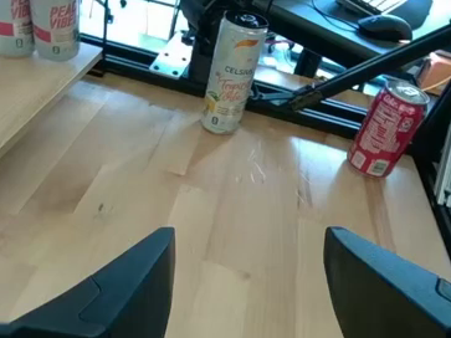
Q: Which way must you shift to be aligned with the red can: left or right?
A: right
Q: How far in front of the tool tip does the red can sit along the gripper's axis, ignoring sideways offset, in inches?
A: 15.2
